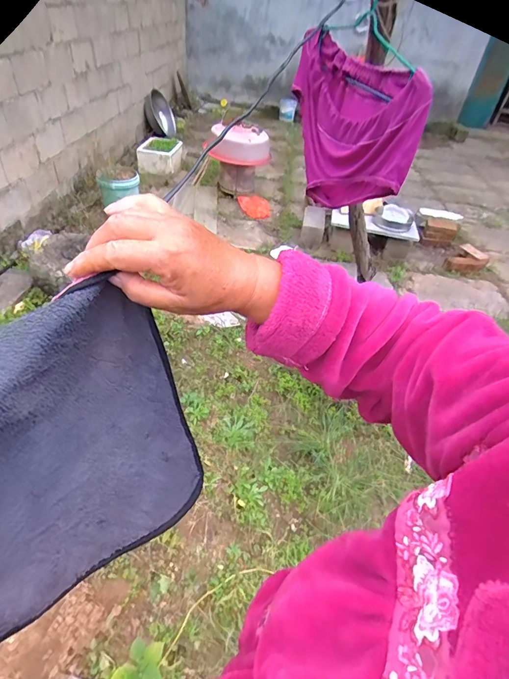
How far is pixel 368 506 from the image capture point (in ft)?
4.687

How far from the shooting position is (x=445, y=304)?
2.408 m

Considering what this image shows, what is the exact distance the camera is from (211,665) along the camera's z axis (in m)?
1.052

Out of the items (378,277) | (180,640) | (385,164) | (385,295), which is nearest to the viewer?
(385,295)

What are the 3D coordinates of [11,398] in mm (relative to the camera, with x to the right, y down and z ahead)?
(-162, 39, 254)

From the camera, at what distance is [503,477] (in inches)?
7.96

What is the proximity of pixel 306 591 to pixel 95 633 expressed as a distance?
3.714 ft

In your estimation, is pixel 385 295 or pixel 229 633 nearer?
pixel 385 295

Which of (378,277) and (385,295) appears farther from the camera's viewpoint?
(378,277)

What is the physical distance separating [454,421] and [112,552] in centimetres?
31.0

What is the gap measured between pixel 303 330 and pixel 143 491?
0.217 meters

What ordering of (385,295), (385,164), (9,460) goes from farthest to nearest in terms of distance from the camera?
(385,164), (385,295), (9,460)

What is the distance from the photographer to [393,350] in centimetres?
36.5

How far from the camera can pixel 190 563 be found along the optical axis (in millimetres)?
1238

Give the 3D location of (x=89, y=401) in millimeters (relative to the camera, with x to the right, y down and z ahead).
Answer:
(-145, 54, 334)

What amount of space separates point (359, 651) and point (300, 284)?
25.2cm

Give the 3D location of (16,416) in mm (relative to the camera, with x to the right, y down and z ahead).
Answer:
(-165, 54, 264)

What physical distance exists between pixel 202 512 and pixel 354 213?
1140 millimetres

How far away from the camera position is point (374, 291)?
1.231ft

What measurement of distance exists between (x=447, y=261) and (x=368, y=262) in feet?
4.745

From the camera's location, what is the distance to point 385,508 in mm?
1450

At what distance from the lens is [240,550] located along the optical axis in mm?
1288
